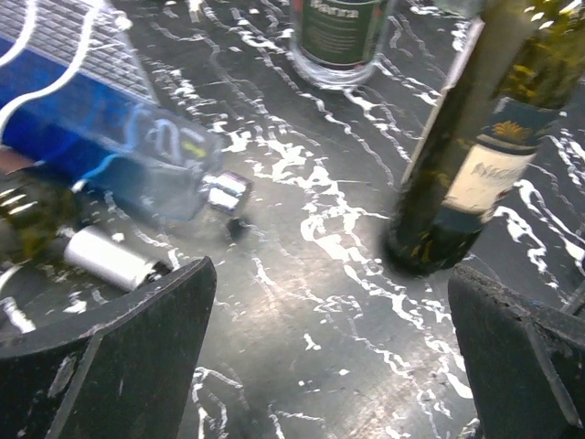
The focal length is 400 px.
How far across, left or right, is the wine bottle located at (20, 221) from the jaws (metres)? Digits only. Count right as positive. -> -0.212
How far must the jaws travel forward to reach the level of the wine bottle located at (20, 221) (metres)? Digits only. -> 0.089
